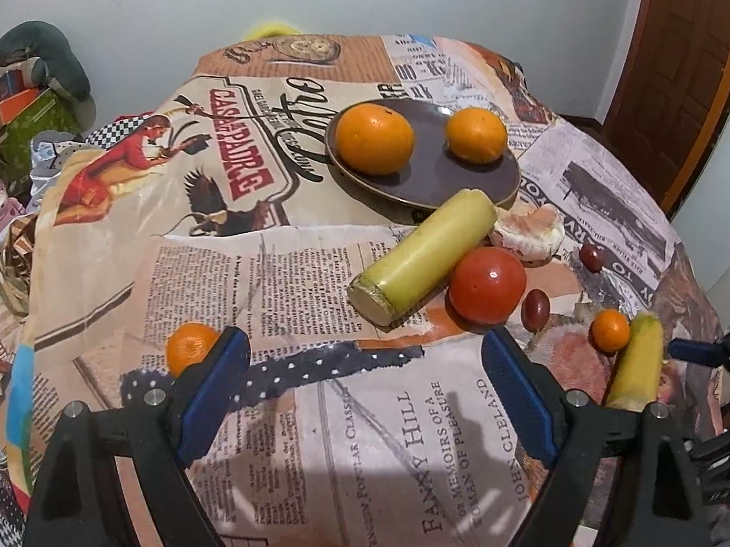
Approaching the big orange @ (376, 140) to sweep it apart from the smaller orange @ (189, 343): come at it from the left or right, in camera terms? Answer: left
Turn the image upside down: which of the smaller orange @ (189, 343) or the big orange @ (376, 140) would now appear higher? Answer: the smaller orange
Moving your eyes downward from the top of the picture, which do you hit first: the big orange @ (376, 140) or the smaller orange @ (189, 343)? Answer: the big orange
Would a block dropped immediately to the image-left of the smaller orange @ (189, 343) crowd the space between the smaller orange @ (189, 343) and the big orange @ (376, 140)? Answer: no
